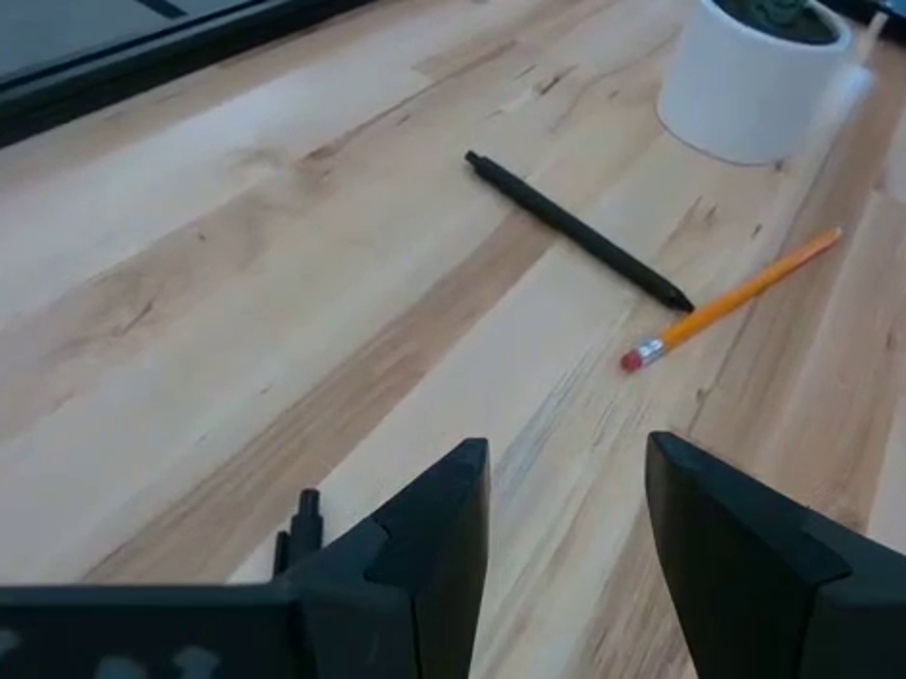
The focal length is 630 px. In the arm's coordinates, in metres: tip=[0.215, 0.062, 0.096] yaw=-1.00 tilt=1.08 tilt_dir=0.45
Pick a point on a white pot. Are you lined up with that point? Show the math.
White pot: at (752, 78)
Going straight down, the gripper lands at: (466, 650)
Error right in the image: about 0.143 m
Error up in the image: about 0.295 m
Image right, in the arm's axes = (cos(yaw), sin(yaw)) = (cos(-1.00), sin(-1.00)) = (0.540, -0.841)
Image up, in the arm's axes = (-sin(yaw), cos(yaw)) = (0.841, 0.540)
Move = error right * image right + error up * image up = 0.143 * (0.540, -0.841) + 0.295 * (0.841, 0.540) = (0.325, 0.039) m
New position = tip + move = (0.215, 0.062) + (0.325, 0.039) = (0.540, 0.101) m
Distance to move = sqrt(0.325^2 + 0.039^2) = 0.327 m
Lined up (within 0.02 m)? 0.327 >= 0.02, so no
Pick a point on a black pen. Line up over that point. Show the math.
Black pen: at (579, 232)
Going straight down, the gripper lands at: (466, 650)
Error right in the image: about 0.047 m
Error up in the image: about 0.196 m
Image right, in the arm's axes = (cos(yaw), sin(yaw)) = (cos(-1.00), sin(-1.00)) = (0.540, -0.841)
Image up, in the arm's axes = (-sin(yaw), cos(yaw)) = (0.841, 0.540)
Move = error right * image right + error up * image up = 0.047 * (0.540, -0.841) + 0.196 * (0.841, 0.540) = (0.190, 0.066) m
New position = tip + move = (0.215, 0.062) + (0.190, 0.066) = (0.405, 0.128) m
Distance to move = sqrt(0.190^2 + 0.066^2) = 0.201 m
Lined up already (within 0.02 m)? 0.201 >= 0.02, so no
